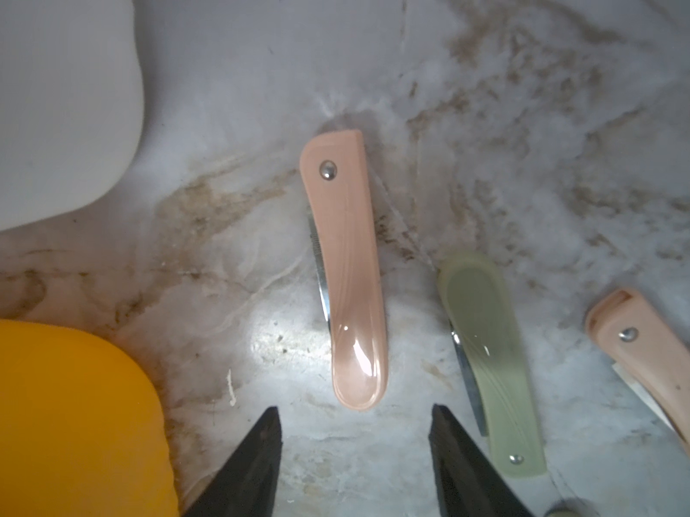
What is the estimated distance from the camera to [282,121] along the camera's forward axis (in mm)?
99

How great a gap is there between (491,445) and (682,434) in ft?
0.250

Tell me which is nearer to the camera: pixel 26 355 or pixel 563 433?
pixel 26 355

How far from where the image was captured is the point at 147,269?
0.395ft

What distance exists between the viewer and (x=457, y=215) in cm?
10.2

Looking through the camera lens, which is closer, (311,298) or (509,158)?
(509,158)

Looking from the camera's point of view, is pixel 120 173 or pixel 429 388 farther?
pixel 429 388

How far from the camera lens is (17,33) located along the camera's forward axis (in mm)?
56

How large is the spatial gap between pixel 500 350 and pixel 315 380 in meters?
0.076

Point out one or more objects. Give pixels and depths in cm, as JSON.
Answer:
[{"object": "folded pink knife", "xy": [346, 278], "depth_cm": 10.8}]

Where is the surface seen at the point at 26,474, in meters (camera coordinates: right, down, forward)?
(-0.083, 0.052, 0.080)

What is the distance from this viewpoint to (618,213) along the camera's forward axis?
9.7 cm

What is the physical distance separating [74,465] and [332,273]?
3.71 inches

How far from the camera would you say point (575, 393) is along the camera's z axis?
0.118 metres

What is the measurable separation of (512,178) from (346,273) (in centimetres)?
6.6

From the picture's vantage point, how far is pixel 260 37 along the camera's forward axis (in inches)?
3.66

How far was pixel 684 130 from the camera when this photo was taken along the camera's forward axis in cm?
8.8

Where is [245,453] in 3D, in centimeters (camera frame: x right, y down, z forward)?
(-2.5, 4.6, 7.5)
